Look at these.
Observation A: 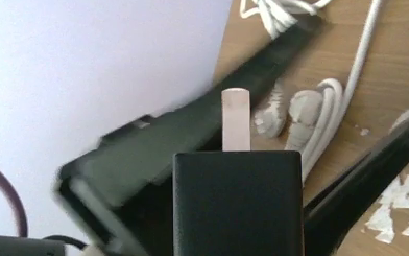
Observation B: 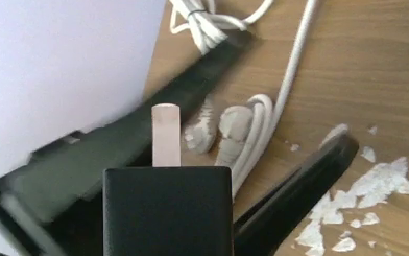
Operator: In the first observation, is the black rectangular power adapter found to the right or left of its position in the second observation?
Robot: right
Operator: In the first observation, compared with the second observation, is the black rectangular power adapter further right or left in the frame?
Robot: right
